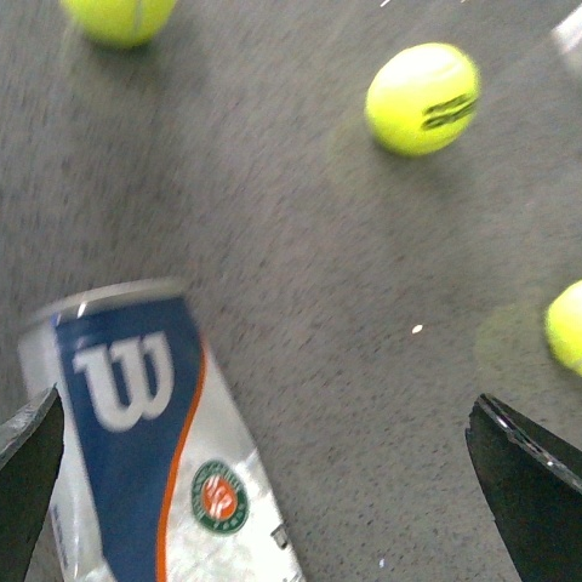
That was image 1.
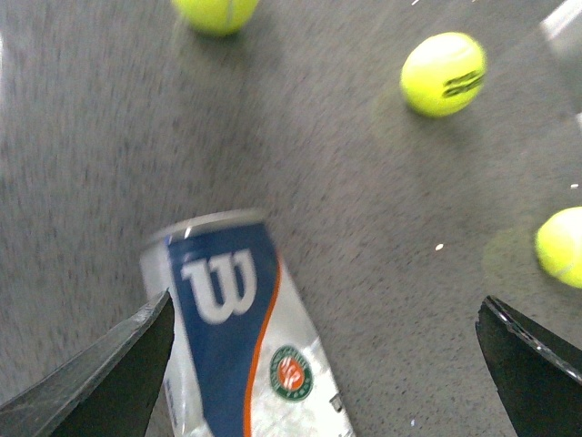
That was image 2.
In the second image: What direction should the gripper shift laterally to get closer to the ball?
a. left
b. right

b

